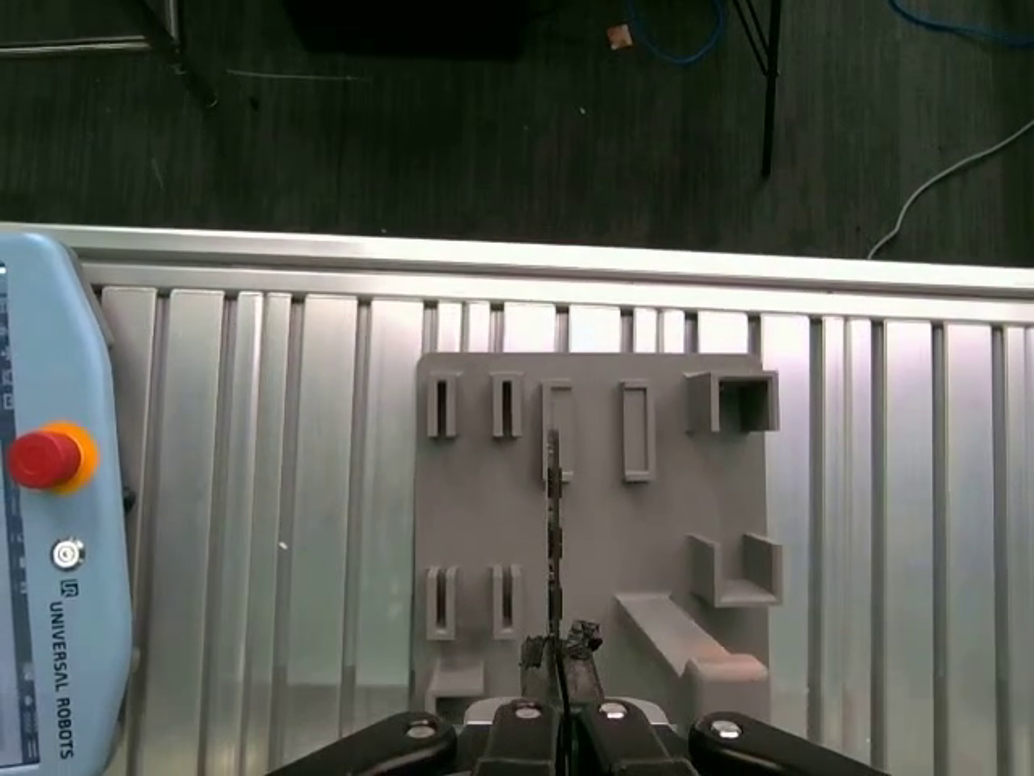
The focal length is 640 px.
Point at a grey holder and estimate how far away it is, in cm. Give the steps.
Pixel: (672, 565)
Opposite edges: (415, 534), (768, 539)
Size in pixels = √((768 - 415)² + (539 - 534)²) = 353 px
True size ≈ 19.8 cm
Distance = focal length × true size / size in pixels = 640 × 19.8 / 353 = 35.9 cm
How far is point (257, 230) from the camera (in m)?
1.165
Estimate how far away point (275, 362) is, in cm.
37.5
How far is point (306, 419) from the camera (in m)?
0.374
